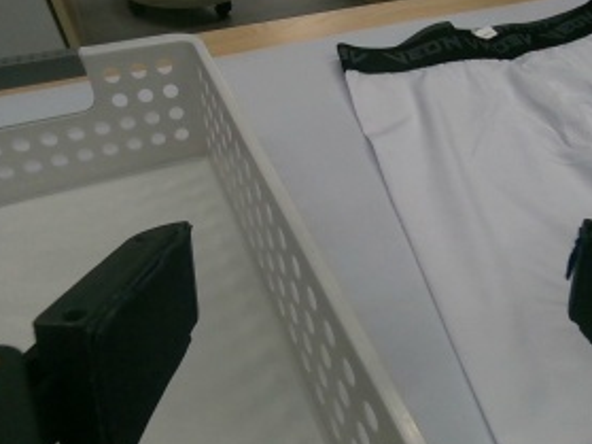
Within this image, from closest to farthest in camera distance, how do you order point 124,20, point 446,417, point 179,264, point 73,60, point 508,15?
point 179,264 < point 446,417 < point 73,60 < point 508,15 < point 124,20

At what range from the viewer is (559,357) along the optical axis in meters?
0.218

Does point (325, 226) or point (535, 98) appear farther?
point (535, 98)

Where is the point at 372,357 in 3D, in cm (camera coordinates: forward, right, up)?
(13.5, 2.3, -4.0)

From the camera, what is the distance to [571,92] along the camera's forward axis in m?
0.375

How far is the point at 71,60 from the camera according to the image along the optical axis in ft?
0.852

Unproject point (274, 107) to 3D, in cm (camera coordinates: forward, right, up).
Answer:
(36.8, -1.6, 9.1)

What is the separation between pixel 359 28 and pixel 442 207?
0.972ft

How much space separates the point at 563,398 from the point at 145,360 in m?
0.206

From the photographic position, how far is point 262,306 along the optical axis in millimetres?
243

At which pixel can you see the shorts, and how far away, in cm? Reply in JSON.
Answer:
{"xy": [571, 141], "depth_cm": 33.0}

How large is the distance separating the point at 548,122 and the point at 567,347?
0.200 metres

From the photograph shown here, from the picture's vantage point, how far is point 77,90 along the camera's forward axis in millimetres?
386

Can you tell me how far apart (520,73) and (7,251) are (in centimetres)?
41.2

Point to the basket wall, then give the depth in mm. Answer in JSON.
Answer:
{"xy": [289, 226], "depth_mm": 171}

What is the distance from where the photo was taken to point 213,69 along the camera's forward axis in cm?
24.7

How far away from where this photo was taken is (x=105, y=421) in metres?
0.066

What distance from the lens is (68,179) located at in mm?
301

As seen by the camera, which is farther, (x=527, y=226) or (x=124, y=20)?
(x=124, y=20)
